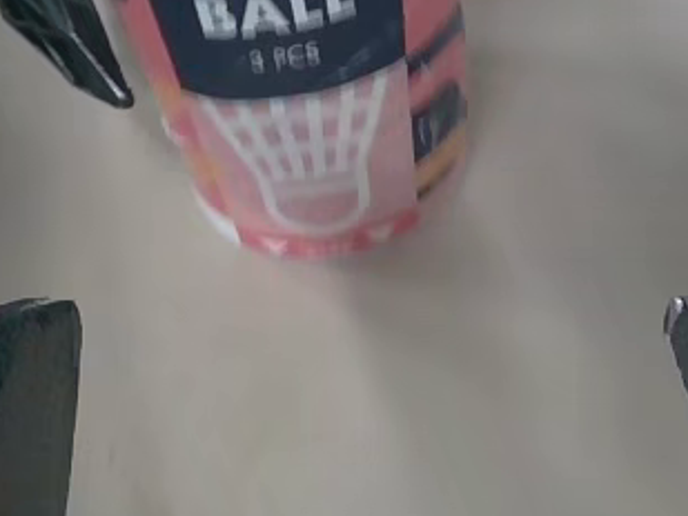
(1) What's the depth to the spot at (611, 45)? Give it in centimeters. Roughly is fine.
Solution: Around 22 cm.
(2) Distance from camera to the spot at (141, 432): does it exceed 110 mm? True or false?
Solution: True.
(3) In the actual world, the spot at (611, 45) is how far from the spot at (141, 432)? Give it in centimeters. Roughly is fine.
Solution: Around 14 cm.
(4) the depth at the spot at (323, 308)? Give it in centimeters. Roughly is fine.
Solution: Around 18 cm.
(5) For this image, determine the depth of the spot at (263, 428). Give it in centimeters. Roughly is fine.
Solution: Around 17 cm.
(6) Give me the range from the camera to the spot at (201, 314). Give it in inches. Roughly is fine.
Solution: Around 7 in.
